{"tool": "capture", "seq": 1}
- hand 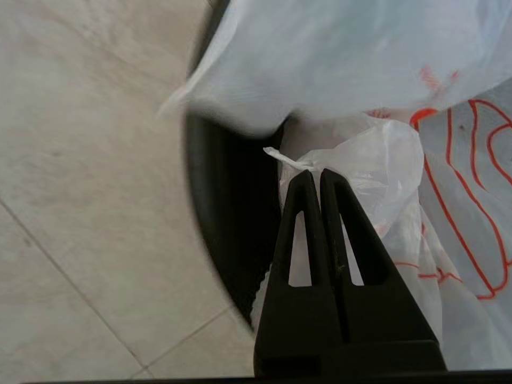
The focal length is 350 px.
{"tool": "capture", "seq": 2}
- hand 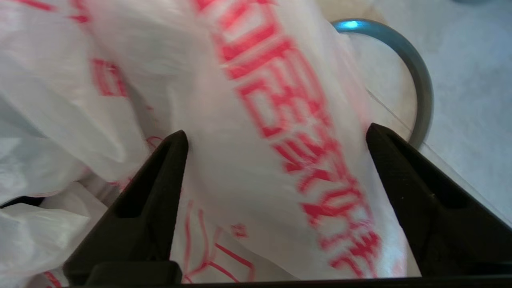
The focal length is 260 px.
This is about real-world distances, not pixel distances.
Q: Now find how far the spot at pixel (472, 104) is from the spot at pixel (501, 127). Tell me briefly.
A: approx 0.071 m
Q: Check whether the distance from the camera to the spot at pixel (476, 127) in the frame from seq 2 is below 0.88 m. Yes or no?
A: yes
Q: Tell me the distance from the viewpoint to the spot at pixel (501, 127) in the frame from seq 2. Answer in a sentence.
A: The depth is 0.466 m.
